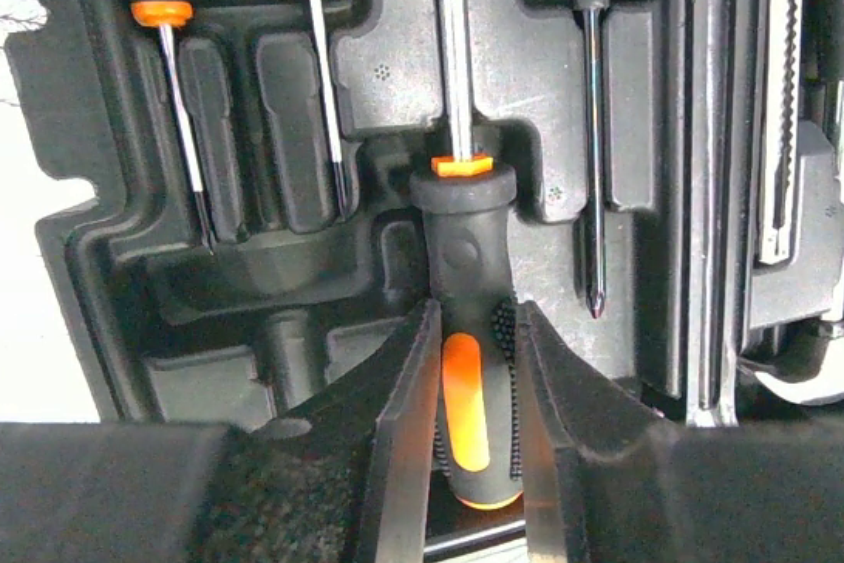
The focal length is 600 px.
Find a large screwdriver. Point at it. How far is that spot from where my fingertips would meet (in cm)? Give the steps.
Where the fingertips would meet: at (475, 313), depth ≈ 14.9 cm
Large screwdriver: at (464, 198), depth ≈ 12.8 cm
Forward = object depth - fingertip depth = 12.8 - 14.9 = -2.1 cm
Right of the fingertips ≈ -0.2 cm
Down from the fingertips ≈ -2.7 cm
Total distance = sqrt(forward^2 + right^2 + down^2) = sqrt((-2.1)^2 + (-0.2)^2 + (-2.7)^2) = 3.4 cm
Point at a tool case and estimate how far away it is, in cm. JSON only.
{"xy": [231, 334], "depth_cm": 13.4}
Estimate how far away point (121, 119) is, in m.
0.112
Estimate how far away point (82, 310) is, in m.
0.116
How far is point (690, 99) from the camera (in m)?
0.147
